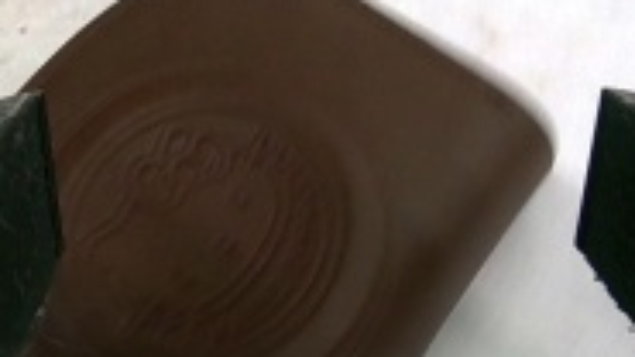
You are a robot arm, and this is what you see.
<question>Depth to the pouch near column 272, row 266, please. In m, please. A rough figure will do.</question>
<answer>Around 0.10 m.</answer>
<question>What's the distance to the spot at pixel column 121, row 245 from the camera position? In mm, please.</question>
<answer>Around 116 mm.</answer>
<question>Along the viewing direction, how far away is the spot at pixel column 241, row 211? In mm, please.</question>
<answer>Around 109 mm.</answer>
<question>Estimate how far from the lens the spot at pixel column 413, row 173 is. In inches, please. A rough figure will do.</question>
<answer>Around 4 in.</answer>
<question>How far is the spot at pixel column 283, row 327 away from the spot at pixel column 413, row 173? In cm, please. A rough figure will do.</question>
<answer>Around 3 cm.</answer>
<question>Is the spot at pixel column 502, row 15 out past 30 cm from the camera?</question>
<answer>No.</answer>
